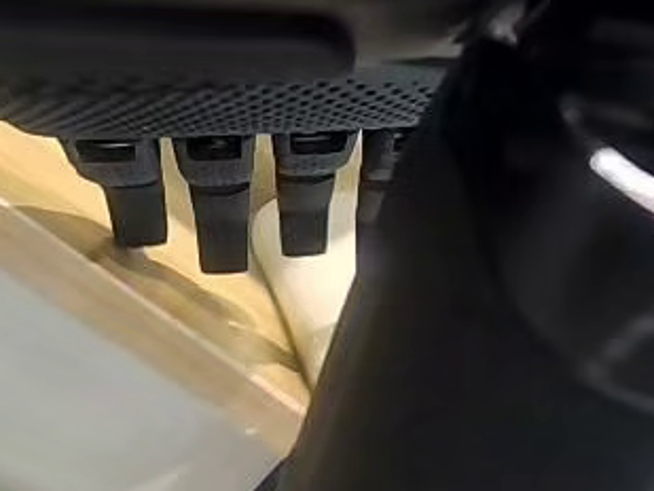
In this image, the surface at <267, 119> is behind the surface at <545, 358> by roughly 24 mm.
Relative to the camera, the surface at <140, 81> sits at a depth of 64 mm.
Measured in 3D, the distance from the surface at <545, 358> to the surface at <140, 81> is 47 mm.
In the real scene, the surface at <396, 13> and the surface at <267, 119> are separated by 29 mm, point to point.
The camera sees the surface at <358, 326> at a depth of 71 mm.
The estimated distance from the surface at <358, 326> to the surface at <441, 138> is 23 mm.
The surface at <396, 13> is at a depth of 58 mm.
